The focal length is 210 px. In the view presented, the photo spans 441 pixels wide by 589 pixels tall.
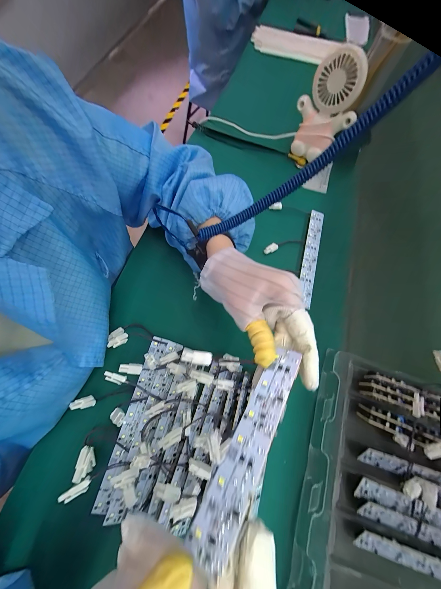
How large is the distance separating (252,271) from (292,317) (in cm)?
5.2

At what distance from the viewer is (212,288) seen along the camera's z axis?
205 mm

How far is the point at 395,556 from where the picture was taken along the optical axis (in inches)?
8.92

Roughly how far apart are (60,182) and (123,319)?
0.200 m

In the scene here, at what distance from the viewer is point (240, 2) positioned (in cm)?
78.0

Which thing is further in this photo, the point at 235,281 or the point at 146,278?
the point at 146,278

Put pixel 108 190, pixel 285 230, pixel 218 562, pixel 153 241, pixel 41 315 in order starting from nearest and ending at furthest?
pixel 218 562, pixel 41 315, pixel 108 190, pixel 153 241, pixel 285 230

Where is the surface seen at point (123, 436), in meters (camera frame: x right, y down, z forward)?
(-0.116, 0.170, 0.250)

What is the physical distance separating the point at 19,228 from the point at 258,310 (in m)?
0.197

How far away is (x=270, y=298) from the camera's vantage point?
0.179 m

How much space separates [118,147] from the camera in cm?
23.6

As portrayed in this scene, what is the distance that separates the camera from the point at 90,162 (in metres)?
0.203

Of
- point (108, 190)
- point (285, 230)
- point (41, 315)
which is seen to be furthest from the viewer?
point (285, 230)

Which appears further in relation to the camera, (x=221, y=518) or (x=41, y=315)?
(x=41, y=315)

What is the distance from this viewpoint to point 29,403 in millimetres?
183

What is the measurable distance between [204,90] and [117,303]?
55.62 inches

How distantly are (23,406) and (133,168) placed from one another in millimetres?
270

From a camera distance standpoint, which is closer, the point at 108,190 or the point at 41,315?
the point at 41,315

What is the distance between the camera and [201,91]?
1186 millimetres

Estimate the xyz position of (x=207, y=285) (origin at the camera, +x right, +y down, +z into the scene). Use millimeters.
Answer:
(-14, -9, 212)

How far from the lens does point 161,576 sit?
0.095 metres

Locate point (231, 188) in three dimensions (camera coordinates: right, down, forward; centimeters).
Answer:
(1.3, -12.9, 25.2)

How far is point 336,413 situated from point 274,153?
0.495 meters
